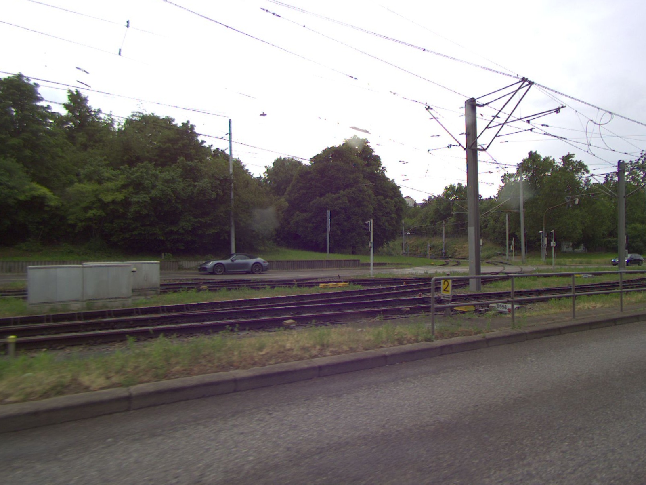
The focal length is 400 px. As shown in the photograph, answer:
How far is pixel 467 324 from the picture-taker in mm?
6618

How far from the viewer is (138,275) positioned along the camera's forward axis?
43.3 ft

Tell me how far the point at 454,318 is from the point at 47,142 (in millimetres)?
36121

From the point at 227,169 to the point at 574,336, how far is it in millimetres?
27212

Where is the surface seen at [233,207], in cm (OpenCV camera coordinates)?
(-678, -253, 3032)

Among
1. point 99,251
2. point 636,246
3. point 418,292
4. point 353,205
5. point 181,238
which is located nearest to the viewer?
point 418,292

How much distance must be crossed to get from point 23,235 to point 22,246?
125 centimetres

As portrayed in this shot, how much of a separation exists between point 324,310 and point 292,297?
9.02 ft

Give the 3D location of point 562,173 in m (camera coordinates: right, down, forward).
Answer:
(37.16, -10.27, 61.60)

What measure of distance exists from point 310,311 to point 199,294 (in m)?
4.82

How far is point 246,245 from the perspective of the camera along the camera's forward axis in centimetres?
3348

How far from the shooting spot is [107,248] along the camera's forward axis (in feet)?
87.2

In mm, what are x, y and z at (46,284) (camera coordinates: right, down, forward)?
(-6715, 980, 9677)

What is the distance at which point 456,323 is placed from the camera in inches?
262

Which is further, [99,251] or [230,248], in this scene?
[230,248]

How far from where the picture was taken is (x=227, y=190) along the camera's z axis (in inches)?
1193

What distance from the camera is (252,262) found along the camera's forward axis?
2564cm

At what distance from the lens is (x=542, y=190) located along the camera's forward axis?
60.3m

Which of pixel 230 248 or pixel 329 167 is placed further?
pixel 329 167

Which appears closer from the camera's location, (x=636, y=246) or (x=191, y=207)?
(x=191, y=207)

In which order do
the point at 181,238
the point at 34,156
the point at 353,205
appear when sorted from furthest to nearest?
the point at 353,205 > the point at 34,156 > the point at 181,238

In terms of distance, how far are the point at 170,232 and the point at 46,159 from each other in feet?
41.6

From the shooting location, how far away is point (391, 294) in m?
11.7
